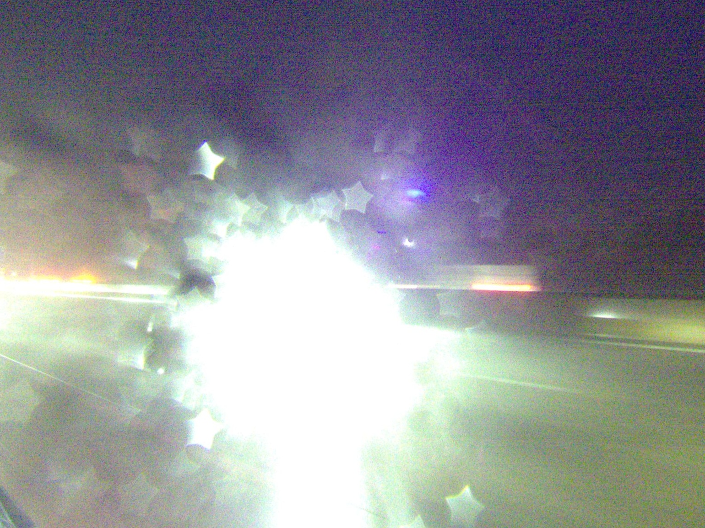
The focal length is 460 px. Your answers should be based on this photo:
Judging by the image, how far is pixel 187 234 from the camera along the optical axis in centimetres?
311

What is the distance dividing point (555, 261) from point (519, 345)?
9.72 meters

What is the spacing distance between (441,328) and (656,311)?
458 cm

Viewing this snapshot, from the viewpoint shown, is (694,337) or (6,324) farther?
(6,324)

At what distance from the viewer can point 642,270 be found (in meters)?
33.9

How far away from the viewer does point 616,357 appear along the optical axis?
24.3 ft

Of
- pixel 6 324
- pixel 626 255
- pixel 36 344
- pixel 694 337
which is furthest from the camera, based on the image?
pixel 626 255

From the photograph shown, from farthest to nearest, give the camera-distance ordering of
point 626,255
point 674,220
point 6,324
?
point 626,255, point 674,220, point 6,324

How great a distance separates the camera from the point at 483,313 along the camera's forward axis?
1109 cm

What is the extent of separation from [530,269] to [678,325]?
430 inches

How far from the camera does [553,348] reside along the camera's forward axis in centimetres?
843

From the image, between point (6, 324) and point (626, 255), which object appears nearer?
point (6, 324)

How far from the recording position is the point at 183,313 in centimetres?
643

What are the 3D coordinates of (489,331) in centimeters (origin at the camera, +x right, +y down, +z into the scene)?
(322, 155, 1073)

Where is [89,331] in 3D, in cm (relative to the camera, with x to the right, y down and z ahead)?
(-687, 172, 1197)

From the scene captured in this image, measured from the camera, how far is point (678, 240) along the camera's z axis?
3161cm

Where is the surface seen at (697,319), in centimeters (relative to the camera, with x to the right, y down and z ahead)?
(641, 100, 845)

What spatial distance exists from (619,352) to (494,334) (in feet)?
8.75

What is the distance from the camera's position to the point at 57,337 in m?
10.9

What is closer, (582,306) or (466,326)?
(582,306)

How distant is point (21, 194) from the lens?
3.97 metres

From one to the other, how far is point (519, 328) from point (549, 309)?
0.77 m

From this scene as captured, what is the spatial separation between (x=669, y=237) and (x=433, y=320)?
94.5 ft
